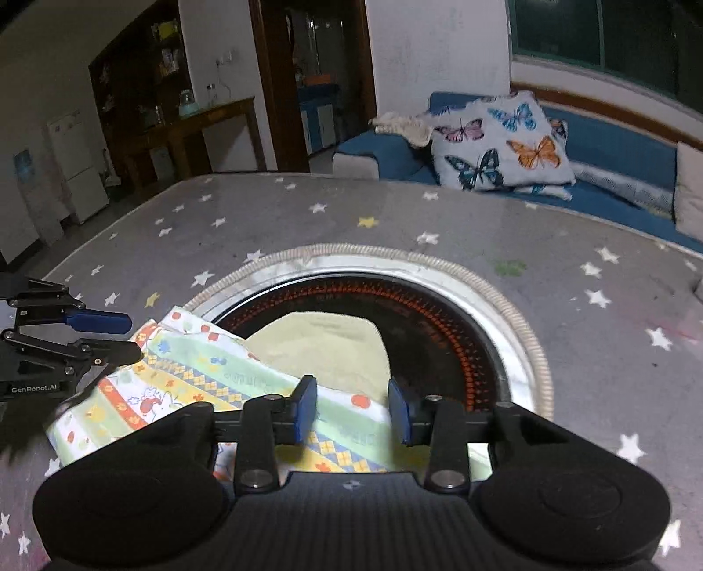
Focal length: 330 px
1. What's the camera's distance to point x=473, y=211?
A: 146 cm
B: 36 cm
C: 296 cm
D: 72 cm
B
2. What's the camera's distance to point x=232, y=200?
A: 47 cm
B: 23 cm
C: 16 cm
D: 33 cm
A
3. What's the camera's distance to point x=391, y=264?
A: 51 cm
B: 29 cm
B
